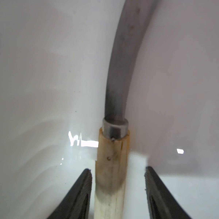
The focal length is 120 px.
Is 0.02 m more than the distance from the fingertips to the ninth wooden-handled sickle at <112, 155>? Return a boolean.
False
